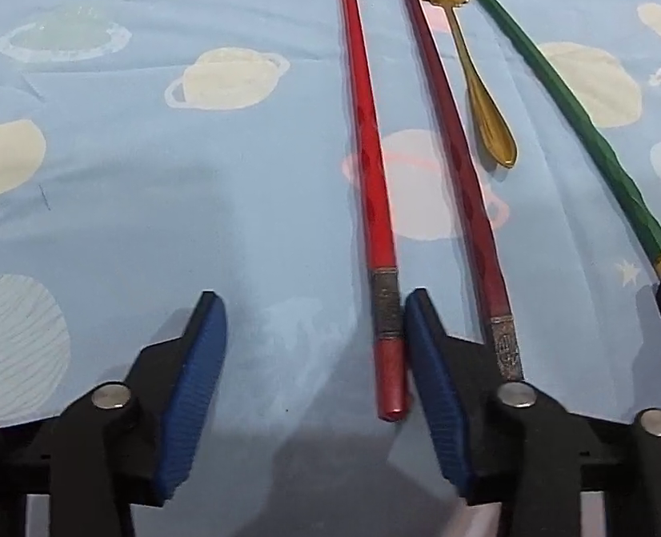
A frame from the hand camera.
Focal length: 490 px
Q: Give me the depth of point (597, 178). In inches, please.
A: 6.1 inches
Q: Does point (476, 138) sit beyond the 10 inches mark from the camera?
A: no
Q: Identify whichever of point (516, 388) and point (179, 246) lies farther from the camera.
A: point (179, 246)
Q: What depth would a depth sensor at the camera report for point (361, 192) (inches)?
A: 5.9 inches
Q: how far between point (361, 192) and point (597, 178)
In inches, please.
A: 3.4 inches
